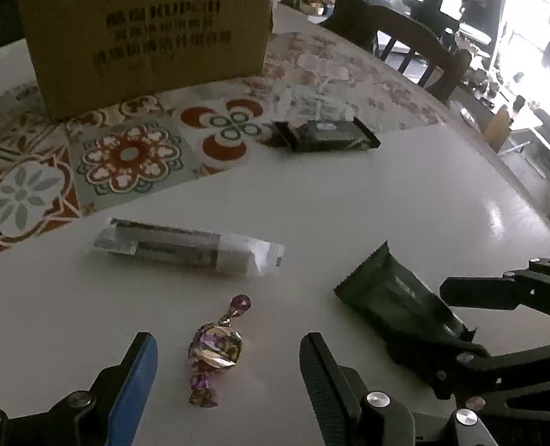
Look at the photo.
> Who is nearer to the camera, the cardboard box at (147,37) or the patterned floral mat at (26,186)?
The patterned floral mat.
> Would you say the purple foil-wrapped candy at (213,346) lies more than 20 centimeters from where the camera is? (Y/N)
N.
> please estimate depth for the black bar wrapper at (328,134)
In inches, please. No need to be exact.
10 inches.
